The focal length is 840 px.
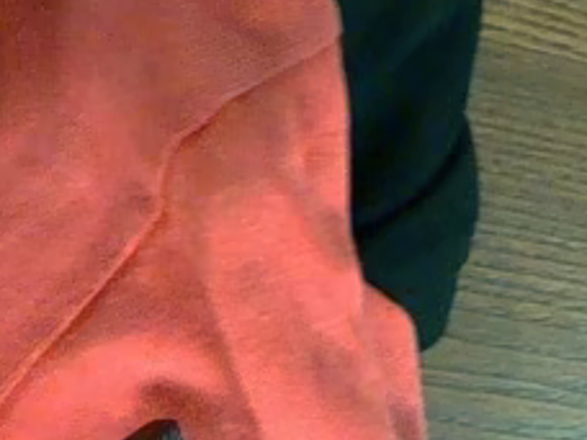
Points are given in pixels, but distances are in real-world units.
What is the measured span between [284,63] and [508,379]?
0.293ft

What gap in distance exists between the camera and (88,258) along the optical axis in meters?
0.150

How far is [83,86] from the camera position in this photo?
0.469ft

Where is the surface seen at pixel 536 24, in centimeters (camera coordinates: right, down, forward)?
(5.3, -4.3, 17.7)

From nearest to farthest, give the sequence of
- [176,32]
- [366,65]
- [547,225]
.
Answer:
[176,32] < [366,65] < [547,225]

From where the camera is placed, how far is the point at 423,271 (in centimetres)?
16.6

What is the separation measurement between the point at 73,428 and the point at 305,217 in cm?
5.4

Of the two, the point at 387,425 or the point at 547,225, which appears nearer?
the point at 387,425

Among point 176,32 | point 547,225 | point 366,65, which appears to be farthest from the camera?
point 547,225

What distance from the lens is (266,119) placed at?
0.443ft

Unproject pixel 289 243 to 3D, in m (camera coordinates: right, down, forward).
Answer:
(0.000, 0.004, 0.136)

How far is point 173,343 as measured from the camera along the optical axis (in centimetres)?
15.0

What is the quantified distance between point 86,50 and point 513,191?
9.1 cm

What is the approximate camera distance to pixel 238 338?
0.134m

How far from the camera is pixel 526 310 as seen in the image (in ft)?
0.591

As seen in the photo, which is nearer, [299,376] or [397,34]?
[299,376]

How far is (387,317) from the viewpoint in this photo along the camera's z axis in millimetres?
161

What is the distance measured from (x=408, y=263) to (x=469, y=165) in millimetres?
24

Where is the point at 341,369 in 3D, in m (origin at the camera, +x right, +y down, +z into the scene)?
(0.008, 0.024, 0.139)

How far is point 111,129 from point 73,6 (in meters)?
0.020

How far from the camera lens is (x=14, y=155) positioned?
146 millimetres

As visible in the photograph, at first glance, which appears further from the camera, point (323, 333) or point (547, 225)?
point (547, 225)

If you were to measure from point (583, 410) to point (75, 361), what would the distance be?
0.348 ft
